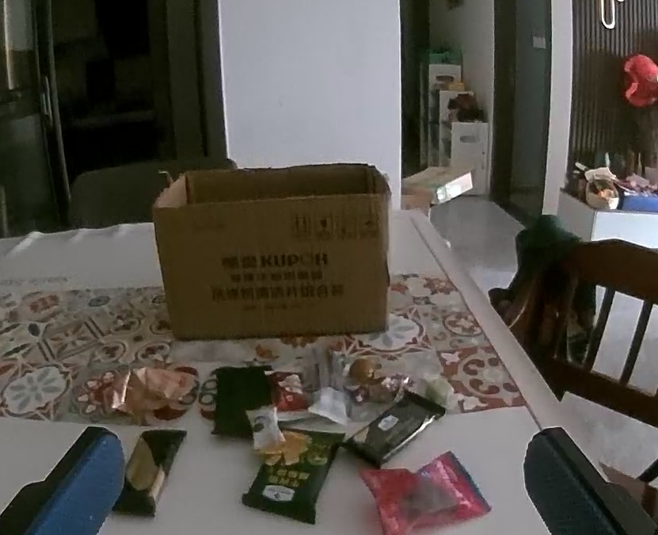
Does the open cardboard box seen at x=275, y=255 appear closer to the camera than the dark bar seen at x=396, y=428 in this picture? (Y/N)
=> N
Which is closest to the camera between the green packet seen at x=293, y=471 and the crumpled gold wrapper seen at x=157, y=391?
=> the green packet
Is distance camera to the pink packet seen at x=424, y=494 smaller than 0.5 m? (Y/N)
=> Y
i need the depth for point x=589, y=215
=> 2.193 m
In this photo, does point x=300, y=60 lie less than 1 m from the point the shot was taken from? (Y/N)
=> N
